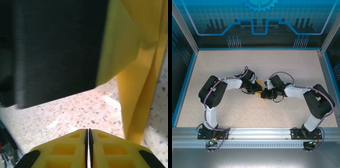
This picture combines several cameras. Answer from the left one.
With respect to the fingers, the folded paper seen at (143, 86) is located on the right.
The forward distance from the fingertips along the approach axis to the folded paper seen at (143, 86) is 1.6 centimetres.
